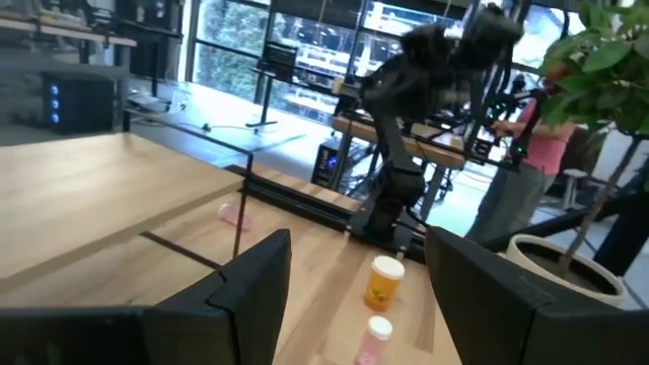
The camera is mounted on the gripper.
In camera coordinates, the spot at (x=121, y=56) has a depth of 346 cm.
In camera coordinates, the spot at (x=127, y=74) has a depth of 338 cm.
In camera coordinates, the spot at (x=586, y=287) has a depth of 42 cm.
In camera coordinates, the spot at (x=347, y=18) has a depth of 410 cm.
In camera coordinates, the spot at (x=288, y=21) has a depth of 428 cm.
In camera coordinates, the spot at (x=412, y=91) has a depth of 40 cm.
